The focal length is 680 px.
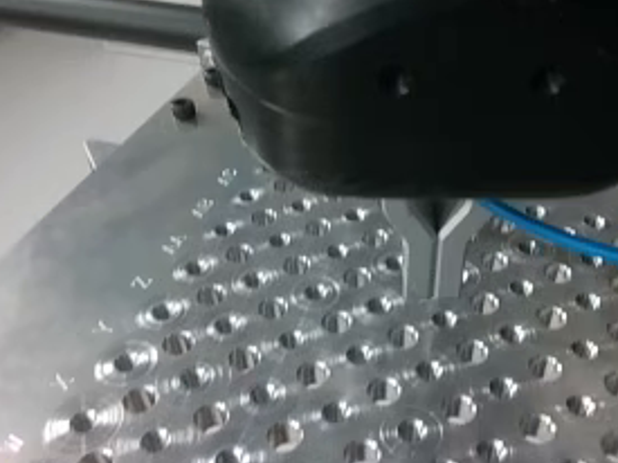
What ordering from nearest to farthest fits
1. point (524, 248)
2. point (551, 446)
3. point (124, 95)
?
1. point (551, 446)
2. point (524, 248)
3. point (124, 95)

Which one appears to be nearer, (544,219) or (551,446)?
(551,446)

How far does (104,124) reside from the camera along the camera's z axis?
166.3cm

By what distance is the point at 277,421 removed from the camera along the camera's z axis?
17.4 centimetres

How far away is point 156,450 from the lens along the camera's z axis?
0.559 ft

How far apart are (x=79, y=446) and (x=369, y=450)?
0.232 ft

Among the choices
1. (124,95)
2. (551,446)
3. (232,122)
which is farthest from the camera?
(124,95)

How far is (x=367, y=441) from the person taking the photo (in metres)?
0.168

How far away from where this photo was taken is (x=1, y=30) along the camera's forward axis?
6.773 ft

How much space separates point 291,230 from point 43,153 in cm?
148.1

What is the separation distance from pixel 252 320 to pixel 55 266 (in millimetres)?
70

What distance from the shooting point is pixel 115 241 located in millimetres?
235

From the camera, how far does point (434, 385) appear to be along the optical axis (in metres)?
0.179

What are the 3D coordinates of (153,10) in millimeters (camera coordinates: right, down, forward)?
(-98, -141, 454)

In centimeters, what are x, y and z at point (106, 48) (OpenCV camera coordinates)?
(-54.6, -49.8, 194.6)

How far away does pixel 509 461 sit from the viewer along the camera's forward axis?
0.160 metres

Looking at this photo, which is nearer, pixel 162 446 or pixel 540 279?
pixel 162 446

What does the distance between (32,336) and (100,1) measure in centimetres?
32.2

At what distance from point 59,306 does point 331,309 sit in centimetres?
8.1

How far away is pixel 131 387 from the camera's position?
0.186 meters

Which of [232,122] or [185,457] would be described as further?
[232,122]

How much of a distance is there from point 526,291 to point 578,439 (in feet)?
0.180

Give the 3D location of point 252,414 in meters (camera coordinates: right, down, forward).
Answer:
(-0.014, 0.047, 0.176)
